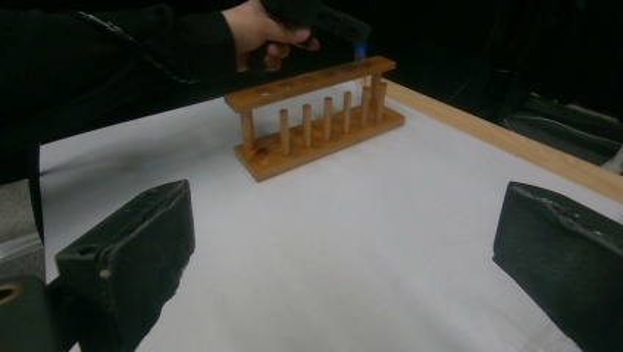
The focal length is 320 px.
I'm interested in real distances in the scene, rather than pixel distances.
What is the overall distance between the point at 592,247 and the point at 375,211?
27.0cm

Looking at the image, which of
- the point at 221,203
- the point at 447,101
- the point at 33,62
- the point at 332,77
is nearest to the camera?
the point at 33,62

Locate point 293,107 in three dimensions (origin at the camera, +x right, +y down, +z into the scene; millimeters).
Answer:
(-29, -110, 518)

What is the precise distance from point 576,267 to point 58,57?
35.4 centimetres

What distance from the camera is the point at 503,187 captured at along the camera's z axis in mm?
360

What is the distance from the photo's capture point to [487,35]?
133.9 centimetres

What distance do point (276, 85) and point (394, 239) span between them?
22.1 centimetres

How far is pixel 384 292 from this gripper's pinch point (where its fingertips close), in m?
0.178

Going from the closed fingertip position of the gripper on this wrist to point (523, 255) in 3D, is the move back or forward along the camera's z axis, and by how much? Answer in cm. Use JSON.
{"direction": "back", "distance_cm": 3.3}

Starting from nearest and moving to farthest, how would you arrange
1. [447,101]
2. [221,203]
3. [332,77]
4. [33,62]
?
[33,62]
[221,203]
[332,77]
[447,101]

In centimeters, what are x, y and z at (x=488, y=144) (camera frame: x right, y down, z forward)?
(24.1, -4.2, 43.1)

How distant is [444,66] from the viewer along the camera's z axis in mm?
1509

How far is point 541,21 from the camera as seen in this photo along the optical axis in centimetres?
125.5

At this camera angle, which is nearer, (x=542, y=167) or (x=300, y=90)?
(x=300, y=90)

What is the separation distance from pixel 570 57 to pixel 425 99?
174.9 centimetres

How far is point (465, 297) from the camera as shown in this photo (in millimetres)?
254

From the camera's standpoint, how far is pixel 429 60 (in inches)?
60.92

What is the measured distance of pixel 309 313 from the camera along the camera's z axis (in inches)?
9.66

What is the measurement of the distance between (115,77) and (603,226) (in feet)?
1.149

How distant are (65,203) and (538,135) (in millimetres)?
1920

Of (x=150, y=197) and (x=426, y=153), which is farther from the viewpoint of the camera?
(x=426, y=153)

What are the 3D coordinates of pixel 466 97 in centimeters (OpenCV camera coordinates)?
(74.5, -37.5, 152.4)

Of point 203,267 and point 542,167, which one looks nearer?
point 203,267

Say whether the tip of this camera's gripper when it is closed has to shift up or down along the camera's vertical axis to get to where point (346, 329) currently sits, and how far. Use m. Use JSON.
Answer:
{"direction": "down", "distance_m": 0.107}

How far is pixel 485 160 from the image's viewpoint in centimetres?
40.1

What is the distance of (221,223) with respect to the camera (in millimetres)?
320

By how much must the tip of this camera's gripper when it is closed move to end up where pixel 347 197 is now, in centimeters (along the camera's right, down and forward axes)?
(3.1, 1.7, 23.8)
